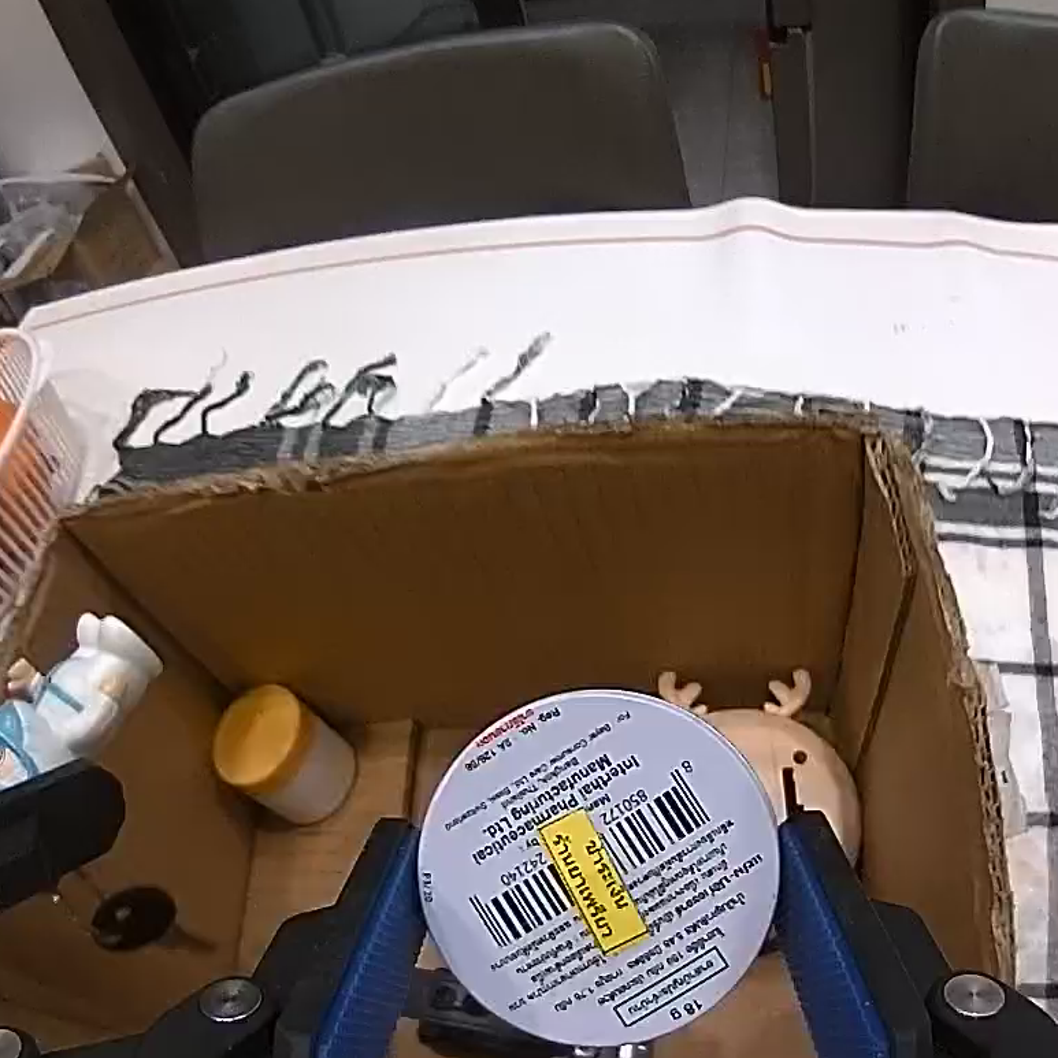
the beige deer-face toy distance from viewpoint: 24.4 cm.
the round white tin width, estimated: 4.7 cm.
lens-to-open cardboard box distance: 21.1 cm.
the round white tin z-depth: 10.6 cm.
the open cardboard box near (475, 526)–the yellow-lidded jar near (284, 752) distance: 11.8 cm.
